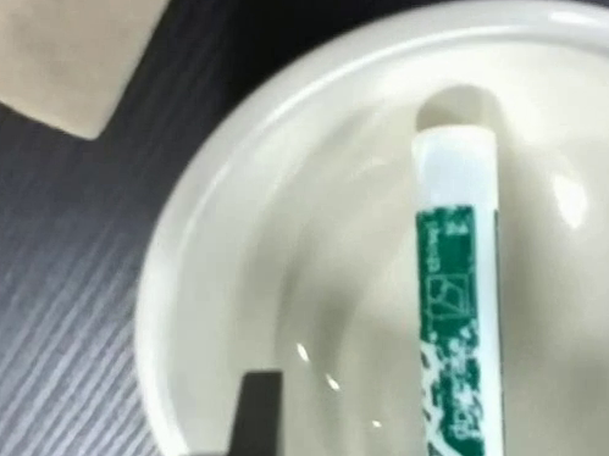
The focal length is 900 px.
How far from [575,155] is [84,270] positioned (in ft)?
0.39

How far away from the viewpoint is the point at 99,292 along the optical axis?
22.2 cm

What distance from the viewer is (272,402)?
5.63 inches

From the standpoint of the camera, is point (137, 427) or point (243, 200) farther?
point (137, 427)

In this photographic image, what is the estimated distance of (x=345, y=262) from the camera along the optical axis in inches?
8.50

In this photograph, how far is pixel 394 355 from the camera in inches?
8.81

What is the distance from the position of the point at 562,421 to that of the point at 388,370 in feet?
0.15

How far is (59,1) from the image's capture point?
7.74 inches

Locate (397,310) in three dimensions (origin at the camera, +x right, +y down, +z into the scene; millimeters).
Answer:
(23, 21, 220)

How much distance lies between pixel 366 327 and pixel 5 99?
3.90 inches

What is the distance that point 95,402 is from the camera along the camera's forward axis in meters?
0.23

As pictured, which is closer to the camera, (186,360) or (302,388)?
(186,360)

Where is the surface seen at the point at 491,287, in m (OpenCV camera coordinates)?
(0.040, 0.013, 0.192)

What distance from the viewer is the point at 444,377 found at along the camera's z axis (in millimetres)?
193

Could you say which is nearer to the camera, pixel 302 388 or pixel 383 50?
pixel 383 50

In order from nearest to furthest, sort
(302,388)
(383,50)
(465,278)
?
(383,50), (465,278), (302,388)

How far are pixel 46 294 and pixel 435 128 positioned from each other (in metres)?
0.10

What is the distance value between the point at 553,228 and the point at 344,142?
5.5cm

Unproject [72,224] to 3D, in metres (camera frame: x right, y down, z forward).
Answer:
(-0.055, 0.000, 0.215)

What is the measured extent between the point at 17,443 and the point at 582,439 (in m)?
0.15

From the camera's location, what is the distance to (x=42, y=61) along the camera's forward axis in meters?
0.20

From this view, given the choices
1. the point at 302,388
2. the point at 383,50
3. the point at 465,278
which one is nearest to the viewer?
the point at 383,50

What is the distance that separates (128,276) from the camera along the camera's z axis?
0.22m
